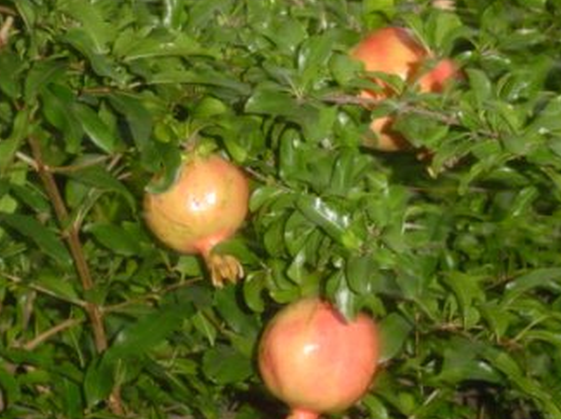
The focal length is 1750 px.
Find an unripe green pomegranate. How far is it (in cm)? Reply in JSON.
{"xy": [202, 212], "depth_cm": 109.8}
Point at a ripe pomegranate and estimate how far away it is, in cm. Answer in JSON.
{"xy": [316, 362], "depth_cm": 111.8}
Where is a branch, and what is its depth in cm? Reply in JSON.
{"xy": [94, 318], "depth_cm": 119.7}
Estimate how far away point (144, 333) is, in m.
1.17
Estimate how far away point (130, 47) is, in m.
1.03
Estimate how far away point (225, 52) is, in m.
1.11
